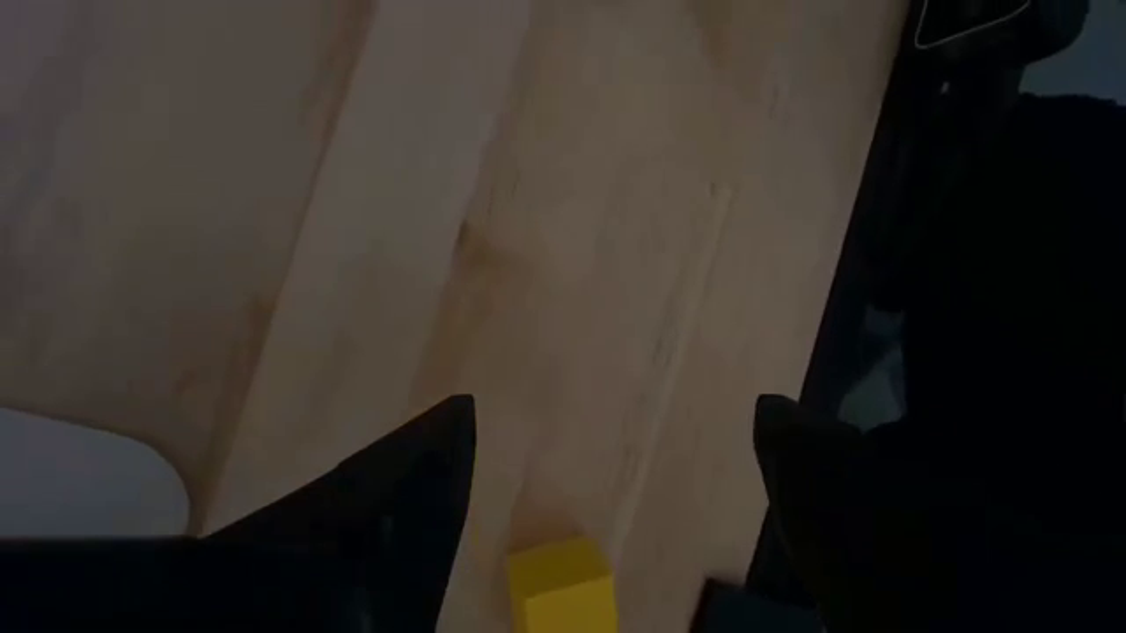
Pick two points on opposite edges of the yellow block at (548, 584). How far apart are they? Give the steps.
True span ≈ 3.3 cm
Edges: (509, 584), (613, 584)
Apparent span = 613 - 509 = 104 px
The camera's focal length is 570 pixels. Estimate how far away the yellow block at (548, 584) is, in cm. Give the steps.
Depth = focal length × true span / apparent span = 570 × 3.3 / 104 = 18.1 cm
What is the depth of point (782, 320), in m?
0.228
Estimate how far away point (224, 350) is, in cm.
17.1
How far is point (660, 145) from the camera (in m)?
0.209
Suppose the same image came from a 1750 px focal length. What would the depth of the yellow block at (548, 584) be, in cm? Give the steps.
Depth = focal length × true span / apparent span = 1750 × 3.3 / 104 = 55.5 cm
